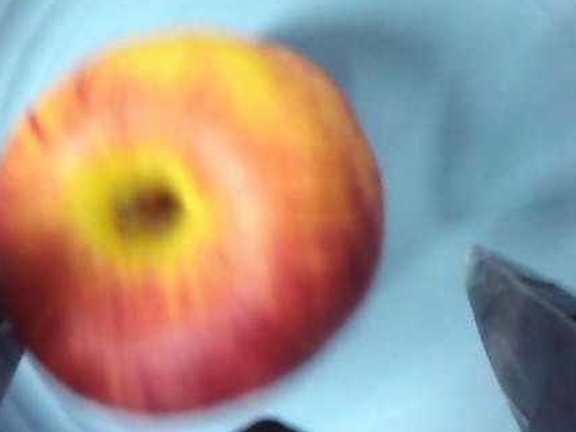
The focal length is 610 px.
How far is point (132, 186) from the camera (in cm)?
9.2
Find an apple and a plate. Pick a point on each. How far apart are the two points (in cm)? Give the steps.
Apple: at (181, 243), depth: about 9.0 cm
Plate: at (493, 25), depth: about 14.4 cm
Offset across the image: about 7.9 cm
Depth offset = 14.4 - 9.0 = 5.4 cm
Straight-line distance = sqrt(offset across the image^2 + depth offset^2) = sqrt(7.9^2 + 5.4^2) = 9.6 cm
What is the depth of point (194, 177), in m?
0.089
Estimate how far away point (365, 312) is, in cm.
15.0
